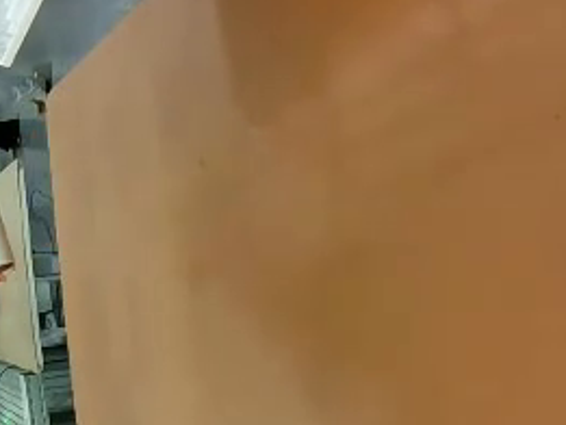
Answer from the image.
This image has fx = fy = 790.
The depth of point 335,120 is 25.0 inches.
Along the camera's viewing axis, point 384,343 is 23.2 inches out.
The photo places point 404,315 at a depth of 22.3 inches.
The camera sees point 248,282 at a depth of 30.8 inches.
